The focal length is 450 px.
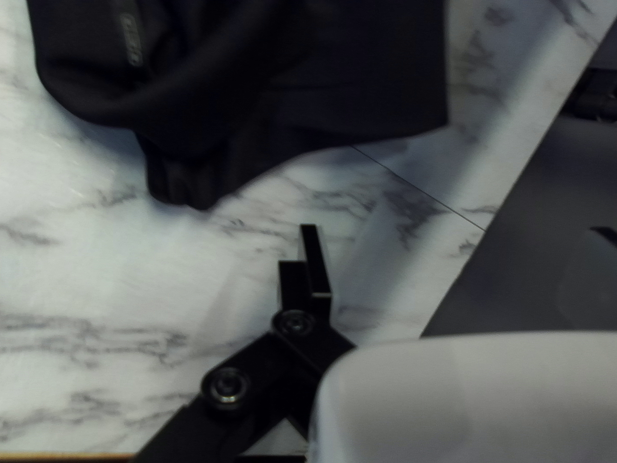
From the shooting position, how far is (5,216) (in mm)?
217

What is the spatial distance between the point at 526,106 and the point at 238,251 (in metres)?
0.293

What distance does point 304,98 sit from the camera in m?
0.241

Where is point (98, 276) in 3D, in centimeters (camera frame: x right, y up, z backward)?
(-12.6, -2.7, -25.9)

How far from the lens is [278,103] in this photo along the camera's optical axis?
0.783ft

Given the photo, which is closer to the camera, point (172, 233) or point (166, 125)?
point (166, 125)

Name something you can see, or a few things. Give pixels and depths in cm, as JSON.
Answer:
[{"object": "t-shirt", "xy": [244, 94], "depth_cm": 21.3}]

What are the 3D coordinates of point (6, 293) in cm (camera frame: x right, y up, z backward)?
(-16.7, -3.4, -23.2)

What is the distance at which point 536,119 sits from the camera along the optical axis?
44.2 centimetres

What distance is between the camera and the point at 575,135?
0.453 meters

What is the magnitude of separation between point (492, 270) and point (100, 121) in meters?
0.409

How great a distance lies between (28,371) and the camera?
0.257m

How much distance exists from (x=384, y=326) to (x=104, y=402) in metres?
0.257

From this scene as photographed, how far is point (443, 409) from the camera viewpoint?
2.77 inches

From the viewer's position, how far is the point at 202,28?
0.211m

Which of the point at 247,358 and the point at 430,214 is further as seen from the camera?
the point at 430,214

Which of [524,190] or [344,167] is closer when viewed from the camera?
[344,167]

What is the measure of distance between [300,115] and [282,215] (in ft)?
0.299
